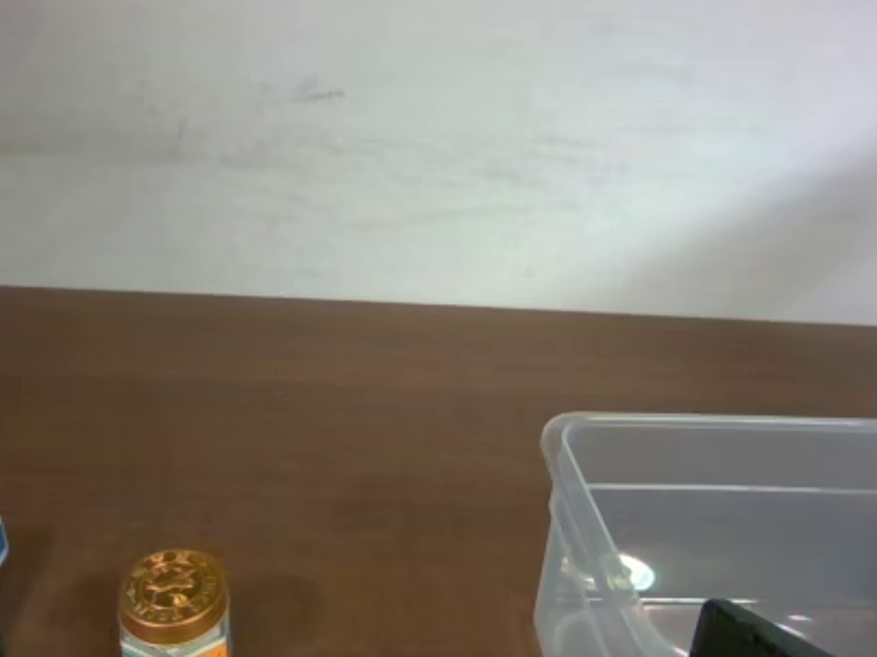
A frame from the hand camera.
1. Which way sideways should the gold lid at (175, 579) move so that it sits halfway across the photo horizontally?
right
2. Would you say the gold lid at (175, 579) is narrower than 6 centimeters? True or false?
true
3. Tell me whether the container at (862, 525) needs to go down or up in the image to reach the jar at (175, 649).
down
4. Going by the photo, to move the container at (862, 525) to where the jar at (175, 649) is, would you go right or left?
left
